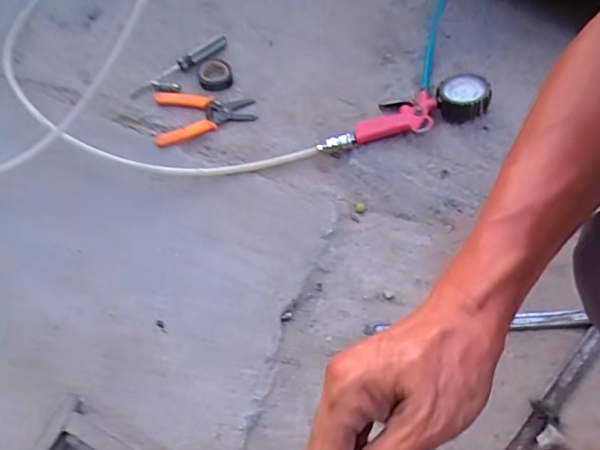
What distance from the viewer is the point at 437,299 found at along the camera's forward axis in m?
0.279

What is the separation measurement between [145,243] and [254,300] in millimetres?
163

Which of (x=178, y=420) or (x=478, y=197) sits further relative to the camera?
(x=478, y=197)

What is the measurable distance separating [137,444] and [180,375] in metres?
0.083

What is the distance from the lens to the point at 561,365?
1.788 feet

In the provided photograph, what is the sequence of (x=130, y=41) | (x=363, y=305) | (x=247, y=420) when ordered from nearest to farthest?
(x=247, y=420), (x=363, y=305), (x=130, y=41)

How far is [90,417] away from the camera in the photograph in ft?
1.742

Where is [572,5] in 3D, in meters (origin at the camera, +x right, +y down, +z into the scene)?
(0.481, -0.387, 0.846)

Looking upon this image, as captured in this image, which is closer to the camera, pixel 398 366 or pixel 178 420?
pixel 398 366

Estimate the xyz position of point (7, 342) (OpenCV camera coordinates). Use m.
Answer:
(-0.359, 0.144, 0.583)

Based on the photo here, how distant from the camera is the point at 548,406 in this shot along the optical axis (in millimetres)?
517

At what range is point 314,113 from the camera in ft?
2.329

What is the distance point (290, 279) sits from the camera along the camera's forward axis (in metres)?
0.609

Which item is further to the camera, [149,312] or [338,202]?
[338,202]

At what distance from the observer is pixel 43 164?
661 millimetres

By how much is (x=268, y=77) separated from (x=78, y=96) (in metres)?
0.303

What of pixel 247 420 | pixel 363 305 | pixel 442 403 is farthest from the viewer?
pixel 363 305

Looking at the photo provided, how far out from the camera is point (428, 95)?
0.709m

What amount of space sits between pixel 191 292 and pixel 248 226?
11.4 cm

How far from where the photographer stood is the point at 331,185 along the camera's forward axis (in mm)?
678

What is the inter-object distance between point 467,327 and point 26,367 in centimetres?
53.2

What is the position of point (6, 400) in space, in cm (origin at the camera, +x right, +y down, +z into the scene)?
(-34.4, 20.6, 55.7)

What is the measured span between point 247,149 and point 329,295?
25.3 cm
